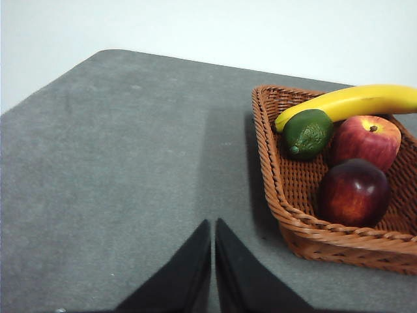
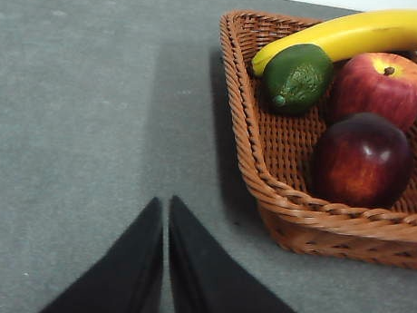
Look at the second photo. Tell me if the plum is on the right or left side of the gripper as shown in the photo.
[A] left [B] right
B
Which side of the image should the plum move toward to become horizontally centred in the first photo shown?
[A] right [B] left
B
